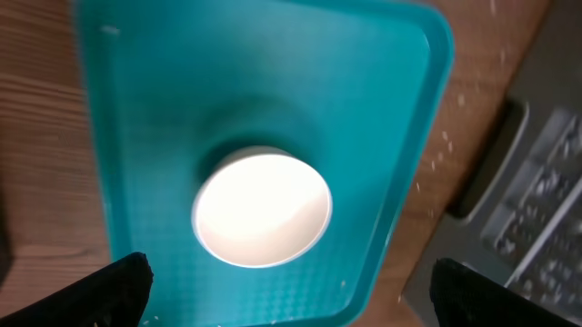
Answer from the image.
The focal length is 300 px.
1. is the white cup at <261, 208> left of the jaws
Yep
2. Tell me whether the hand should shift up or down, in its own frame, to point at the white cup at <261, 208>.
Down
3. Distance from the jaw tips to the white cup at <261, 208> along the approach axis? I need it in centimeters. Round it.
About 15 centimeters
